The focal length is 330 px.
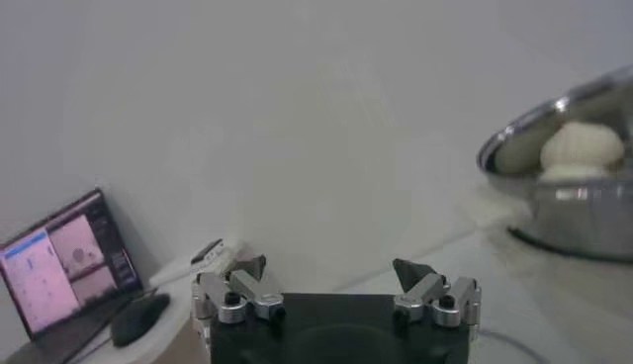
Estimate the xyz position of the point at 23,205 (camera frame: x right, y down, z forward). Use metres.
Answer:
(-0.718, 0.053, 0.784)

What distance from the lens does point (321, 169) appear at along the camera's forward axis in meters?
0.66

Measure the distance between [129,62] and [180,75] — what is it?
116 millimetres

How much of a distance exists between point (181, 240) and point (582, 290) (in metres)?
0.71

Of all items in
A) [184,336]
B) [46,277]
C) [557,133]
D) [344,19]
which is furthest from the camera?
[46,277]

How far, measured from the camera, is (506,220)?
0.29 meters

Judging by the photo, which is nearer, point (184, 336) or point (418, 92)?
point (184, 336)

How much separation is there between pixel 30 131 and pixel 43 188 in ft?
0.44

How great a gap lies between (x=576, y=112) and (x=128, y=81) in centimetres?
78.5

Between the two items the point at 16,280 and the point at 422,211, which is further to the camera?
the point at 16,280

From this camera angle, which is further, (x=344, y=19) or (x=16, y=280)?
(x=16, y=280)

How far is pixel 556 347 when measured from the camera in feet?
1.20

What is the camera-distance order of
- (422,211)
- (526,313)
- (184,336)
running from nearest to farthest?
1. (526,313)
2. (184,336)
3. (422,211)

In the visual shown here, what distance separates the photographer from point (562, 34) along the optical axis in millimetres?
544

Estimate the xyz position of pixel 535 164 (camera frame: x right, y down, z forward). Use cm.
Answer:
(28.1, -2.4, 41.7)

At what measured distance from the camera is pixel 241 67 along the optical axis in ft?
2.09

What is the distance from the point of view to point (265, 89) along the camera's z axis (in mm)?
640

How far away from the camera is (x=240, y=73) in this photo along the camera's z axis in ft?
2.10

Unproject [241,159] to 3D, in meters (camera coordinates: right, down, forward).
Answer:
(-0.159, -0.049, 0.680)

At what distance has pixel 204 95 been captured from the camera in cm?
66.1

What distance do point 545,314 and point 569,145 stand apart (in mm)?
212

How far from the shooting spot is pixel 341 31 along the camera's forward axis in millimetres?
595

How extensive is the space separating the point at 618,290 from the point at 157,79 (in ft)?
2.50
